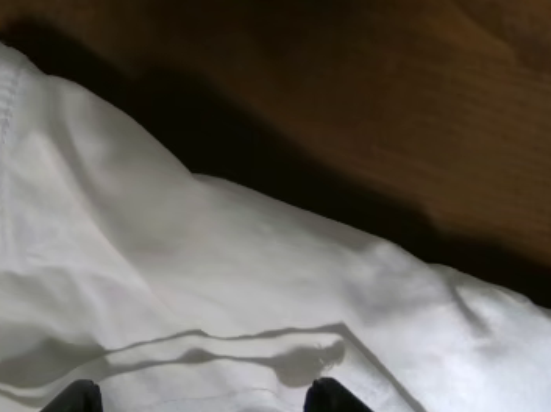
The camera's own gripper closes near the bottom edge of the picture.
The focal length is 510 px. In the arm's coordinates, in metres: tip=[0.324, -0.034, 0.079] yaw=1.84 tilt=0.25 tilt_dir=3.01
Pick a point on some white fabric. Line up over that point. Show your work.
White fabric: pixel (130, 277)
Where the gripper would land: (182, 283)
Offset right in the picture ≈ -0.016 m
Offset up in the picture ≈ 0.000 m
Picture right, in the arm's axes = (cos(yaw), sin(yaw)) = (cos(1.84), sin(1.84)) = (-0.266, 0.964)
Picture up, in the arm's axes = (-sin(yaw), cos(yaw)) = (-0.964, -0.266)
Move = offset right · picture right + offset up · picture up = -0.016 · (-0.266, 0.964) + 0.000 · (-0.964, -0.266) = (0.004, -0.015) m
New position = tip + move = (0.324, -0.034) + (0.004, -0.015) = (0.328, -0.049) m
Length of the move = √(0.004² + (-0.015)²) = 0.016 m
Lined up already (within 0.02 m)? 0.016 < 0.02, so yes
